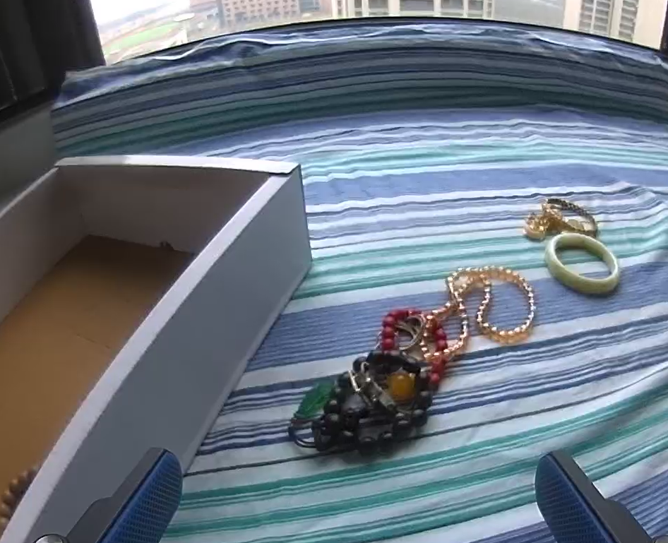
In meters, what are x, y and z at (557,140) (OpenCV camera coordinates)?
(0.335, -0.210, 0.585)

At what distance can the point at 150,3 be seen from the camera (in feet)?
2.21

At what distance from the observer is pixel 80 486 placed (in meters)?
0.17

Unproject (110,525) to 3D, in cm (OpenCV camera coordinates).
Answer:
(-4.8, 5.1, 7.1)

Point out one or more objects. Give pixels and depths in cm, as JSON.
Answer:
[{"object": "box", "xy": [191, 314], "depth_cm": 24.0}]

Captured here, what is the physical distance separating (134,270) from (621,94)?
882 mm

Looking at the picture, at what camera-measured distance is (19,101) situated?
694 mm

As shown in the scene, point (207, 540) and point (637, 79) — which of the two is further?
point (637, 79)

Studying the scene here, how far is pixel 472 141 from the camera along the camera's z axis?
58.1cm

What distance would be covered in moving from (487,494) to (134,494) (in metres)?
0.22

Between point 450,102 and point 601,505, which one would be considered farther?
point 450,102

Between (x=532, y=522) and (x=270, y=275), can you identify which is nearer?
(x=532, y=522)

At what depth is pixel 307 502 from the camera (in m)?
0.23

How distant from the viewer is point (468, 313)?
340mm

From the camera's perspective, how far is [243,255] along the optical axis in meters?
0.28

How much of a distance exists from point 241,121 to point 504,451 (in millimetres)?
605

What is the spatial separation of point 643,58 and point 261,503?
3.342 feet

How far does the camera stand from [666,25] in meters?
0.71
